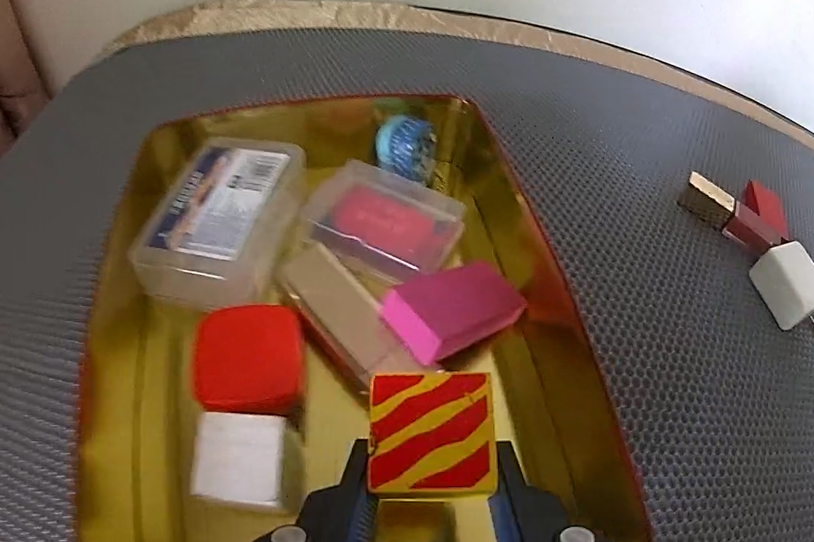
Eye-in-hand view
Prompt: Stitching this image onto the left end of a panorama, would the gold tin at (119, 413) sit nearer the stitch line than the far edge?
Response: No

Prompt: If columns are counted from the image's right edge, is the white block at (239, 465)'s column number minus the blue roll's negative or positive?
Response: Positive

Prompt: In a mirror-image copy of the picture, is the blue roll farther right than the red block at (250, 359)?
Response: No

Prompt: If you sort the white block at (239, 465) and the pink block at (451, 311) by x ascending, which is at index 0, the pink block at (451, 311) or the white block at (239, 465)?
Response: The white block

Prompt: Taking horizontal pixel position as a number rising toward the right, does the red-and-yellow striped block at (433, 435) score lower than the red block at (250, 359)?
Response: No

